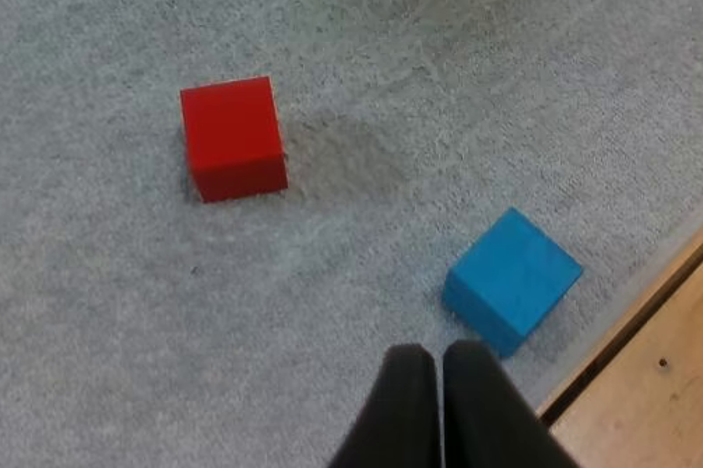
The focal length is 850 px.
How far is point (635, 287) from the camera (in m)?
0.385
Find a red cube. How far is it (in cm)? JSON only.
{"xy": [229, 137], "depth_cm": 36.3}
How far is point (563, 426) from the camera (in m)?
0.357
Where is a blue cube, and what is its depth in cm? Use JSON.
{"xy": [512, 280], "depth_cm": 33.9}
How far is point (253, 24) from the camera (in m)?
0.433
